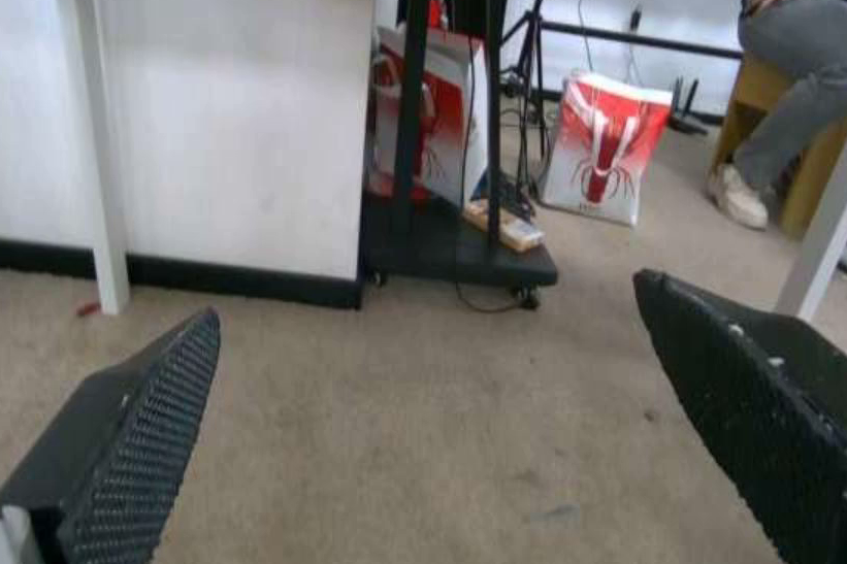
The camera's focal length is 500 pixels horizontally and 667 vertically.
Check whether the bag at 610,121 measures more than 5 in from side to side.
yep
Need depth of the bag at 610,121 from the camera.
143.5 cm
